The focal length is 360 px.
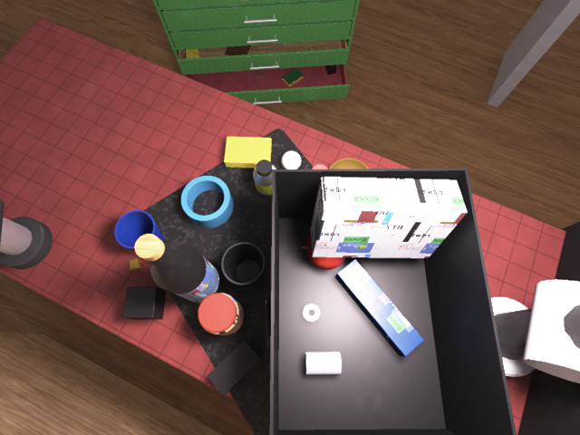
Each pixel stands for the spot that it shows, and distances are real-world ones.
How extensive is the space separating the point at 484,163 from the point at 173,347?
5.514ft

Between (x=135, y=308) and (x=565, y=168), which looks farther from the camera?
(x=565, y=168)

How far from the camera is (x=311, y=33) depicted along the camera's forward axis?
169.2 centimetres

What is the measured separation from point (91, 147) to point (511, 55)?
1.962 meters

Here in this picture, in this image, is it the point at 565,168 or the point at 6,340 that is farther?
the point at 565,168

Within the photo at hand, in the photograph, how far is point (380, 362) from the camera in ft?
2.200

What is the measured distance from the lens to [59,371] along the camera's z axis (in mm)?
1219

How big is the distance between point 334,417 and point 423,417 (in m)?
0.157

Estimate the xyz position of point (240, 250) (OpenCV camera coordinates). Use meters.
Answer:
(-0.093, 0.062, 0.683)

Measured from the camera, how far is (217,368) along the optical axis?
25.53 inches

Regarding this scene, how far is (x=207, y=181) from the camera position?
2.457 feet

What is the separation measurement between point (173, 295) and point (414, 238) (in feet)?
1.523

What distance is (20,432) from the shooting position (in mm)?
779

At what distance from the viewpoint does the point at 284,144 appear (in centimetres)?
82.5

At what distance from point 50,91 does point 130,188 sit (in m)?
0.342

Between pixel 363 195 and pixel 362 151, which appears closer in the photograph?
pixel 363 195

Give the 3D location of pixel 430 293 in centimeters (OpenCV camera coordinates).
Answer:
(27.0, 14.5, 69.8)

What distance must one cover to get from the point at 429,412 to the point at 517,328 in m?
0.217

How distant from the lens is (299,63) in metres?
1.796

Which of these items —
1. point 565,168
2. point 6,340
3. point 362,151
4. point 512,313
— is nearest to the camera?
point 512,313

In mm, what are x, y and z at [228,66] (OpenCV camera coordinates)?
(-299, -737, 1776)

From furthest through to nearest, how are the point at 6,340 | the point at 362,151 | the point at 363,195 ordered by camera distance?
the point at 6,340, the point at 362,151, the point at 363,195

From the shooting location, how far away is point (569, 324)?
1.524ft
